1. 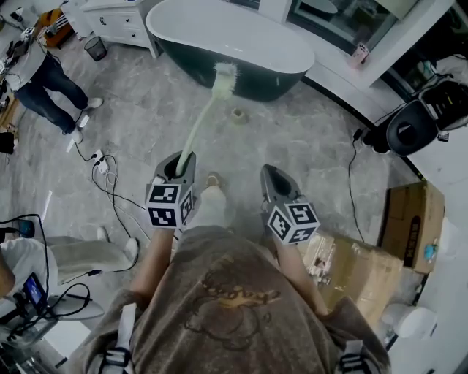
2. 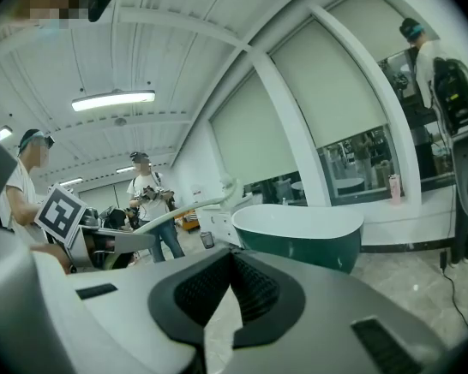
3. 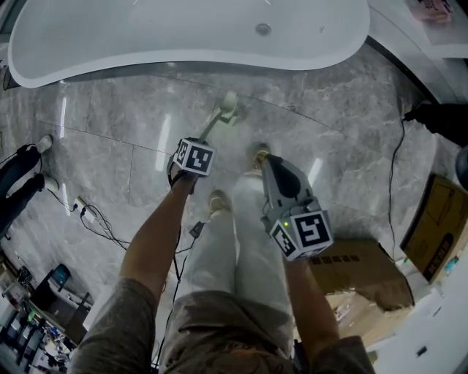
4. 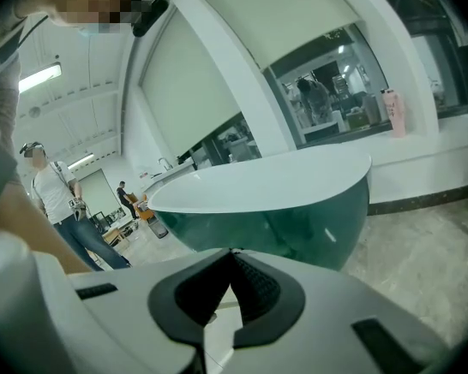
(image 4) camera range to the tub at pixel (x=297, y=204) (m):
0.26
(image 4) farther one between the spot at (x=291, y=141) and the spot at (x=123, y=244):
spot at (x=123, y=244)
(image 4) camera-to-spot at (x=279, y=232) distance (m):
0.32
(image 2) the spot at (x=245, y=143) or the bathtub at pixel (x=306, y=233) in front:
bathtub at pixel (x=306, y=233)
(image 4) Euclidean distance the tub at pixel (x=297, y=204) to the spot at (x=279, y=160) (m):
0.57
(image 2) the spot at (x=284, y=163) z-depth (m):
1.60
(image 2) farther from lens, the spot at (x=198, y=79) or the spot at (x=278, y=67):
spot at (x=198, y=79)
